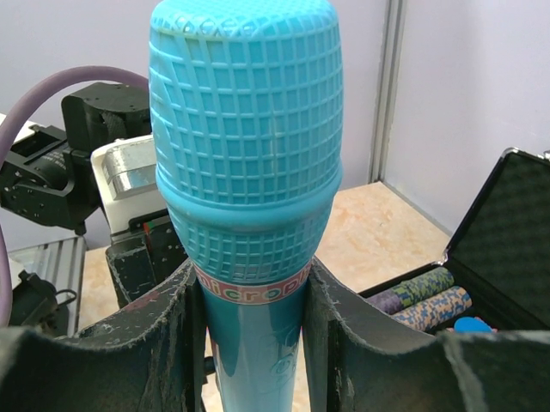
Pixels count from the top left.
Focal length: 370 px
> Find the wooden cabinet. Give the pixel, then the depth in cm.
I can't answer that: there isn't a wooden cabinet in the photo.
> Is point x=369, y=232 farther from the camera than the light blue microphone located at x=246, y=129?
yes
